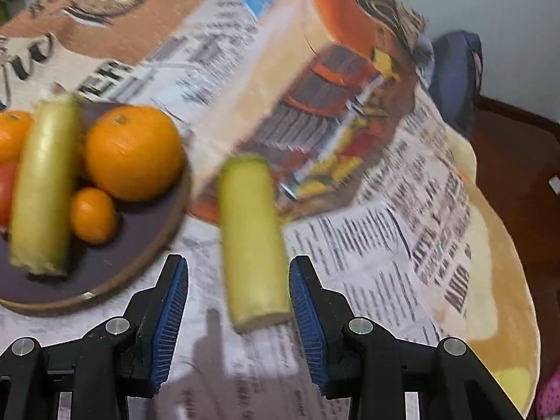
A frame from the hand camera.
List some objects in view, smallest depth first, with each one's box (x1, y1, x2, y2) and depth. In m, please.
1. orange fruit: [70, 187, 119, 245]; 0.179 m
2. orange fruit: [85, 106, 185, 201]; 0.183 m
3. dark blue backpack: [428, 30, 482, 141]; 0.957 m

